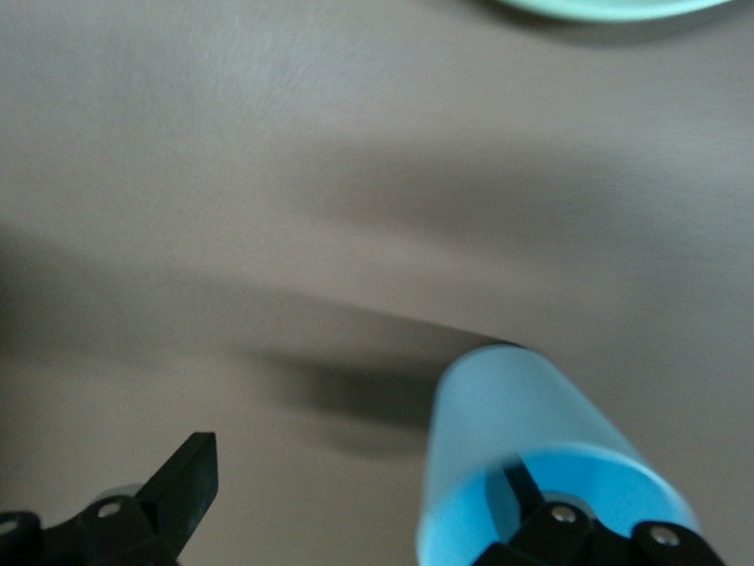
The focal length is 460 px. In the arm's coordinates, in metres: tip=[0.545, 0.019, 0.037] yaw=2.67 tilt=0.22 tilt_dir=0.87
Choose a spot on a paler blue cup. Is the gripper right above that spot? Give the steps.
Paler blue cup: pixel (507, 407)
Where the gripper would land: (363, 391)
Gap right in the image ≈ 0.053 m
Gap up in the image ≈ 0.025 m (as if seen from straight overhead; perspective puts the point's pixel below the landing spot)
Image right, in the arm's axes = (cos(yaw), sin(yaw)) = (cos(2.67), sin(2.67)) = (-0.891, 0.454)
Image up, in the arm's axes = (-sin(yaw), cos(yaw)) = (-0.454, -0.891)
Move = gap right × image right + gap up × image up = 0.053 × (-0.891, 0.454) + 0.025 × (-0.454, -0.891) = (-0.059, 0.002) m
Target = tip + move = (0.545, 0.019) + (-0.059, 0.002) = (0.486, 0.021) m
Length of the move = √((-0.059)² + 0.002²) = 0.059 m
Lined up (within 0.02 m)? 0.059 ≥ 0.02, so no
